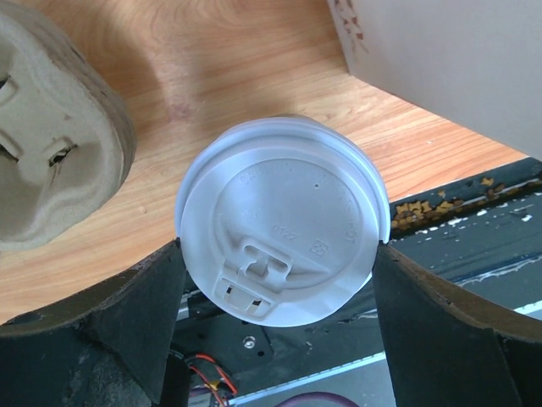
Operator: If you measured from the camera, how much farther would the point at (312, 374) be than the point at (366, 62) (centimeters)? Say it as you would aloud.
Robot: Fifteen centimetres
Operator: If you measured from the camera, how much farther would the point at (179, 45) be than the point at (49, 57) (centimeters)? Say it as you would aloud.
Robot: Seven centimetres
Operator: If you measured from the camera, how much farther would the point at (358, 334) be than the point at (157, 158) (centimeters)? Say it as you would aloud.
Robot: Eight centimetres
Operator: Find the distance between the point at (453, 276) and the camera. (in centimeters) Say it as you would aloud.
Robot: Thirty-two centimetres
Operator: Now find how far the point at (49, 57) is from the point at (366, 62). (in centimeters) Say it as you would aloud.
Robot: Fifteen centimetres
